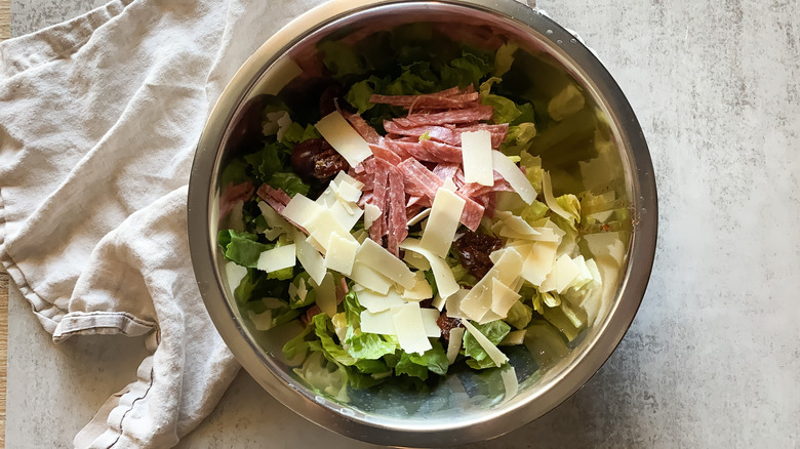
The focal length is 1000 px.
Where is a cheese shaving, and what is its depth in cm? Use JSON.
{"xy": [442, 222], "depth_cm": 58.3}
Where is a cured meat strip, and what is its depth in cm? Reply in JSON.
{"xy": [448, 132], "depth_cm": 59.9}
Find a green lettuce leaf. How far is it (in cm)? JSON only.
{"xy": [361, 338], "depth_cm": 58.4}
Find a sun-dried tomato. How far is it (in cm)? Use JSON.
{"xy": [317, 160], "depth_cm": 60.3}
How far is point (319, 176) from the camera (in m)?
0.606
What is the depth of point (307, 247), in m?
0.593
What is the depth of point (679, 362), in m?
0.634
